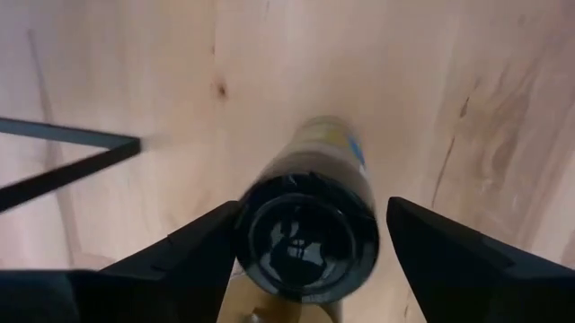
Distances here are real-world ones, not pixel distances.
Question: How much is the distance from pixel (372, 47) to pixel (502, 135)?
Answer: 88 mm.

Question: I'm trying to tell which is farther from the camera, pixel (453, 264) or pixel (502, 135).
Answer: Pixel (502, 135).

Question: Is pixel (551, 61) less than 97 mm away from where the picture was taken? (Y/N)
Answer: N.

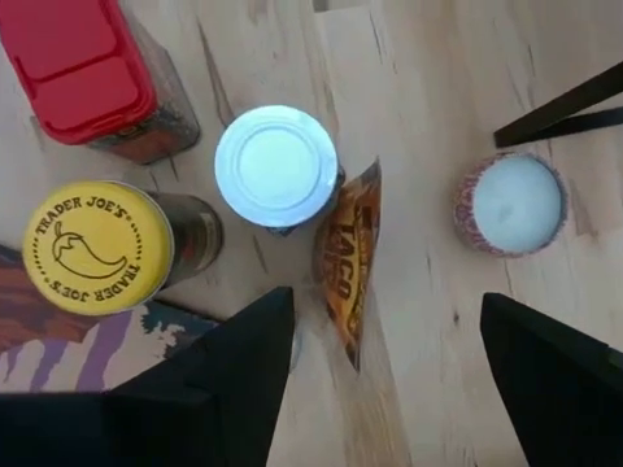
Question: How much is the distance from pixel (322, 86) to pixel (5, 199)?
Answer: 199 mm.

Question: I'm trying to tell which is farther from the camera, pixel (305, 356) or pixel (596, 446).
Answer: Pixel (305, 356).

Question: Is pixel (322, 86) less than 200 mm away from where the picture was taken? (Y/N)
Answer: N.

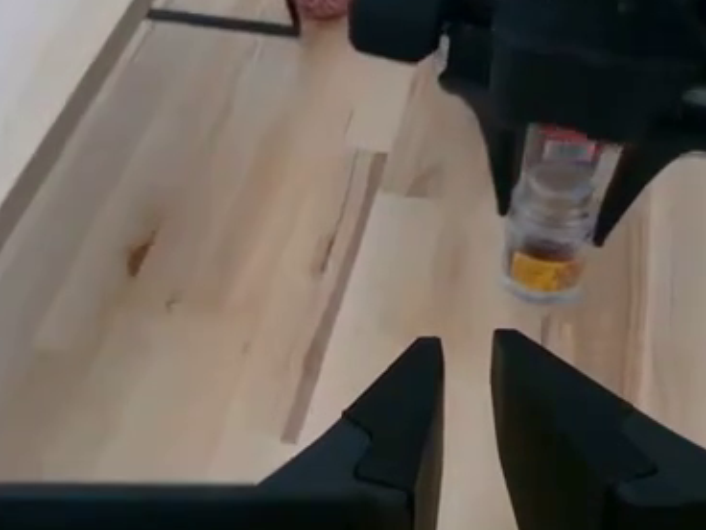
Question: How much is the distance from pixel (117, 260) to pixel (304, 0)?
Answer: 233 mm.

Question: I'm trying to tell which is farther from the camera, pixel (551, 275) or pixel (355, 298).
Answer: Pixel (355, 298).

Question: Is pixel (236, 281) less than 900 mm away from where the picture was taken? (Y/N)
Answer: Y.

